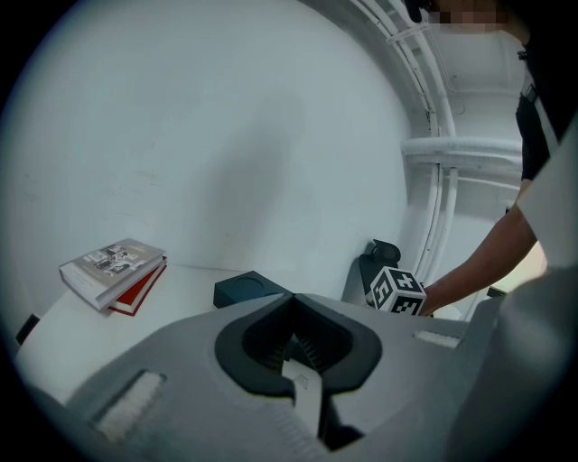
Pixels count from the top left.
[INFO] box pixel: (x=246, y=291)
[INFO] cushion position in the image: Not in this picture.
[INFO] the point at (x=330, y=215) depth value: 71.8 cm.
[INFO] depth at the point at (x=383, y=175): 92.0 cm.
